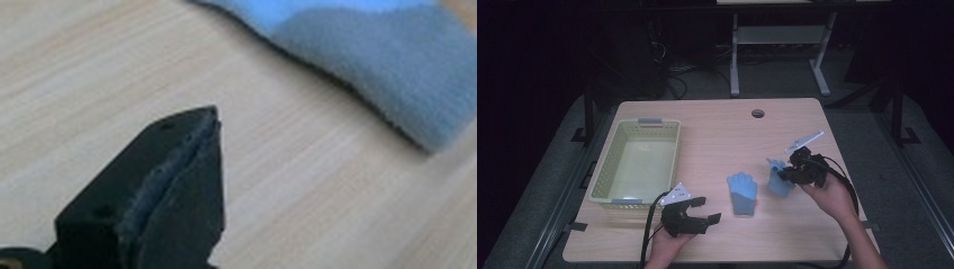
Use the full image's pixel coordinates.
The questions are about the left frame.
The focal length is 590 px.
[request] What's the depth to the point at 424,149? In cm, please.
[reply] 18.0 cm
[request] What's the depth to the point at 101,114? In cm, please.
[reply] 17.1 cm
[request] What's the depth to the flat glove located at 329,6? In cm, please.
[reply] 19.7 cm
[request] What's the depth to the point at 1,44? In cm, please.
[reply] 18.1 cm
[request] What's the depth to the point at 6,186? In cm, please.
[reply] 15.4 cm
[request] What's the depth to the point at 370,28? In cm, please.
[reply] 18.7 cm
